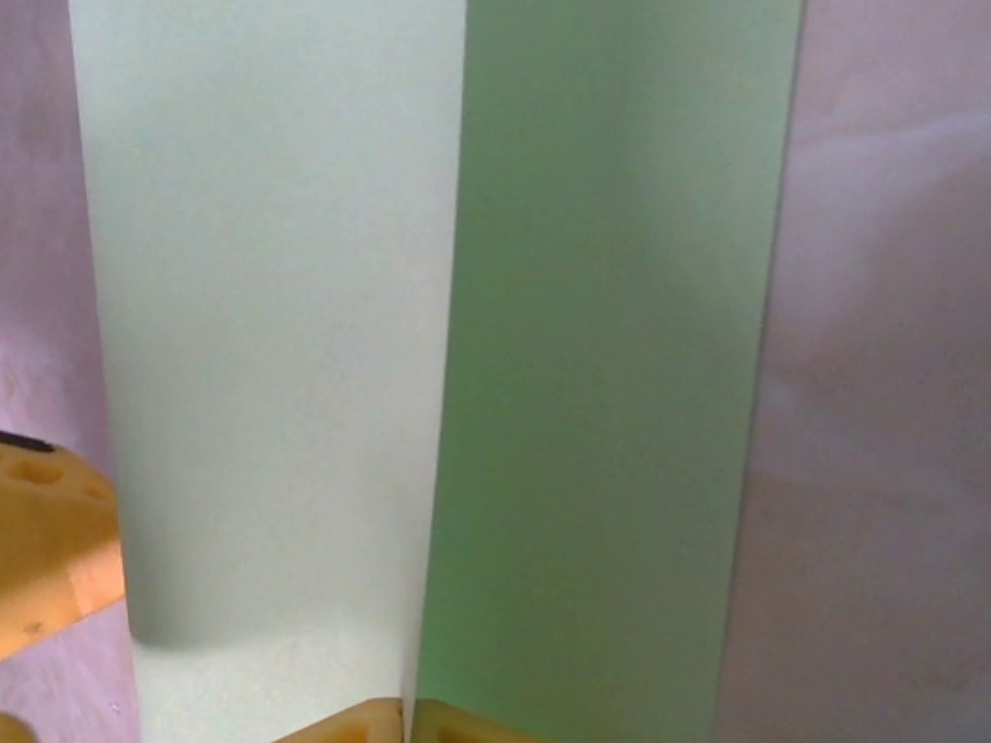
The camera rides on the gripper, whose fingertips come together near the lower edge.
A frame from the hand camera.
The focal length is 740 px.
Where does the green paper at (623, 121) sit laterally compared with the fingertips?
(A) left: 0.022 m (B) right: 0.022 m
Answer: B
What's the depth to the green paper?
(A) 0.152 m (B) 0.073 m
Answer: B
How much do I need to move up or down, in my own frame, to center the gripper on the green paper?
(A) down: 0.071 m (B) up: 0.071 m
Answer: B
